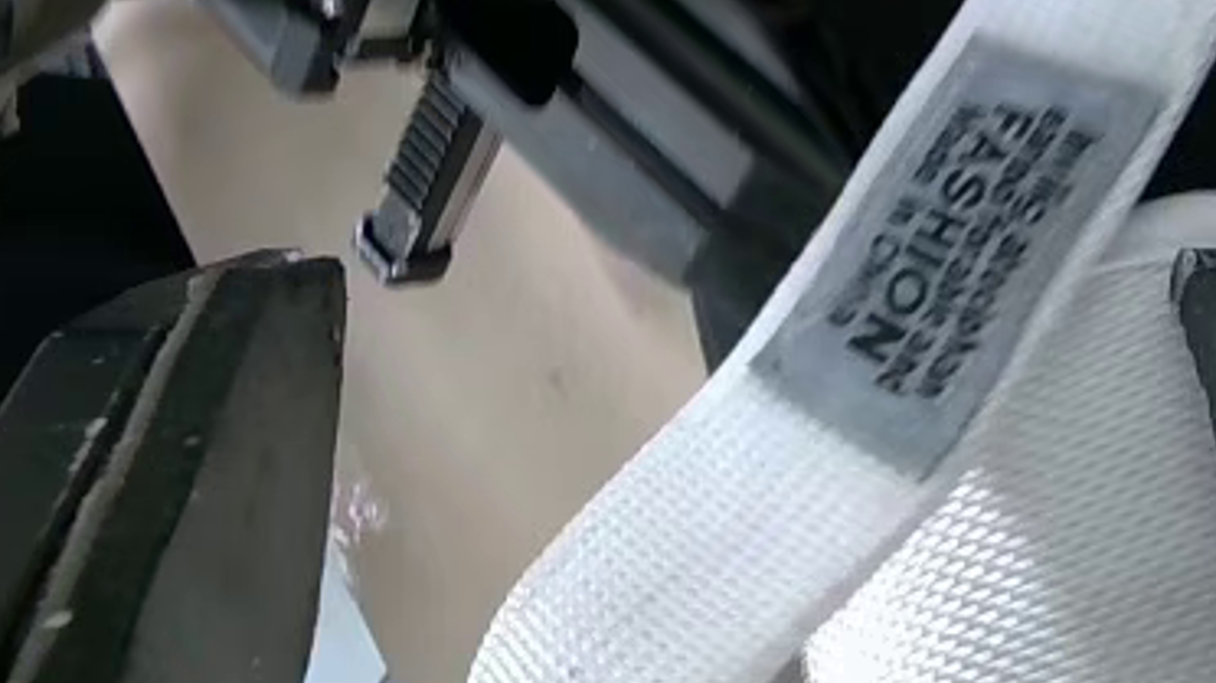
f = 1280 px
[INFO] the grey label real width: 1.5 centimeters
[INFO] the grey label camera range: 9.7 centimeters
[INFO] depth at the strap at column 818, row 449: 9.5 centimeters
[INFO] real length of the grey label: 3.5 centimeters
